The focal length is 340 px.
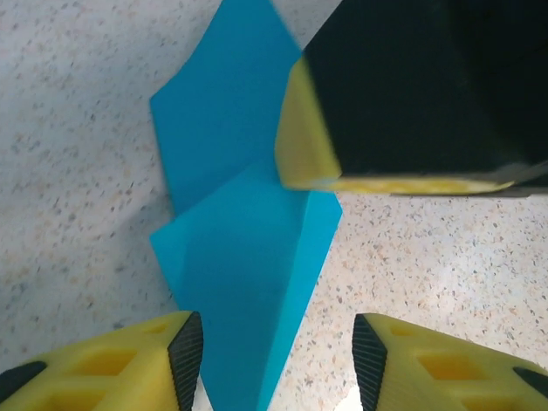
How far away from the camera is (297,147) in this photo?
96mm

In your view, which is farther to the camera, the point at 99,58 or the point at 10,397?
the point at 99,58

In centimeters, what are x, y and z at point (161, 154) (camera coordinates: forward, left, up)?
(19.2, 6.4, 2.9)

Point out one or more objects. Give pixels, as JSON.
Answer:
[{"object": "paper", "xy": [242, 256]}]

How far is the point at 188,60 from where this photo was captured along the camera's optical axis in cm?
21.7

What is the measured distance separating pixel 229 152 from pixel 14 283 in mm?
118

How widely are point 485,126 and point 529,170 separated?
1.3 cm

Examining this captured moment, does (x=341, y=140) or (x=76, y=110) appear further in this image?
(x=76, y=110)

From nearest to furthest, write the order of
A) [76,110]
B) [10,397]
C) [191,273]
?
1. [10,397]
2. [191,273]
3. [76,110]

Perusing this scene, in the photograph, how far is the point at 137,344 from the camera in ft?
0.235

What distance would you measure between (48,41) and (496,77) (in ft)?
0.767

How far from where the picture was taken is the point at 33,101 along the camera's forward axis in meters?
0.183

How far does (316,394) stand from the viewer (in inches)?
6.67

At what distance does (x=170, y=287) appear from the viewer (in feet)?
0.505

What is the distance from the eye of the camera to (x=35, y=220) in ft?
0.530

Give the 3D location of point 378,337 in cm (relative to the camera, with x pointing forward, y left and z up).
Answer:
(7.4, -2.3, -2.9)

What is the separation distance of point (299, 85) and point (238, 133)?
108 mm

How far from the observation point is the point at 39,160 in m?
0.172
